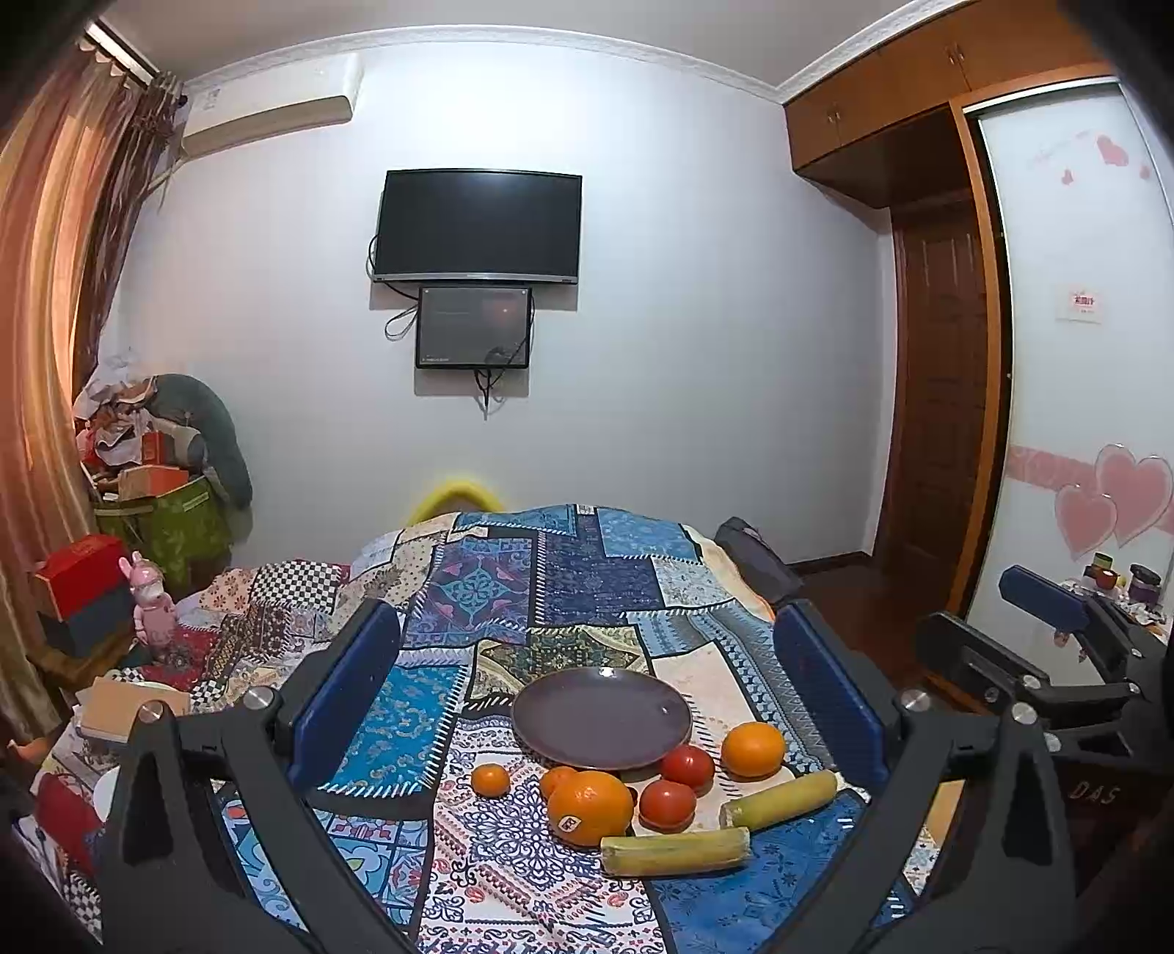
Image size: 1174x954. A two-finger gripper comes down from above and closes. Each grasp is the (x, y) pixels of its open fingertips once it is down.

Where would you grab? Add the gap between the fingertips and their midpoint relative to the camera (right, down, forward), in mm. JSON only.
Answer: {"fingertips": [[465, 796], [516, 773]], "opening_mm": 55, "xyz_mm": [-87, 278, 326]}

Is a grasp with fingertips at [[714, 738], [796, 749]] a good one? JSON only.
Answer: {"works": true}

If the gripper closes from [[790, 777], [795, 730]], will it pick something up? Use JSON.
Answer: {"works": false, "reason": "misses"}

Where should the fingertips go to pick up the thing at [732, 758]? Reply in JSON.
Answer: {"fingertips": [[710, 746], [795, 750]]}

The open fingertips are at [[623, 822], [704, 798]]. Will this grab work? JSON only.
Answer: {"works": false, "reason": "blocked"}

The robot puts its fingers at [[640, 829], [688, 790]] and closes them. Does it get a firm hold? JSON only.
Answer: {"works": false, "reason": "blocked"}

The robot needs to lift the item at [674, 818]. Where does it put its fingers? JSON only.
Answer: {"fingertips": [[631, 790], [701, 830]]}

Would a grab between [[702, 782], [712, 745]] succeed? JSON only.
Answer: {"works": false, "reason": "slips"}

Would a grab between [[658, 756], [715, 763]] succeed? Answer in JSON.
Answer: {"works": true}

